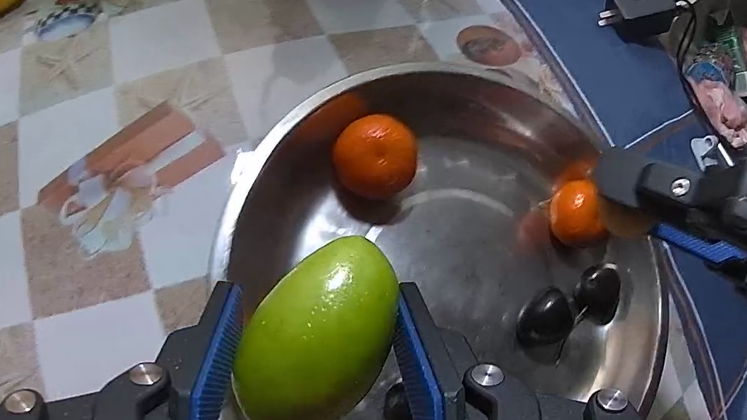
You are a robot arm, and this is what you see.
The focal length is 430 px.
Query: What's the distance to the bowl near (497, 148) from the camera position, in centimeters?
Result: 23.8 centimeters
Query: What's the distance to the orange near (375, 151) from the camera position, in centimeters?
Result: 19.6 centimeters
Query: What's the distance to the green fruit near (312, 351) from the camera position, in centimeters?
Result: 9.5 centimeters
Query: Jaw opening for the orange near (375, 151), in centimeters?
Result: 4.0 centimeters
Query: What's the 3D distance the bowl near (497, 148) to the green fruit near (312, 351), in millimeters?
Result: 189 millimeters
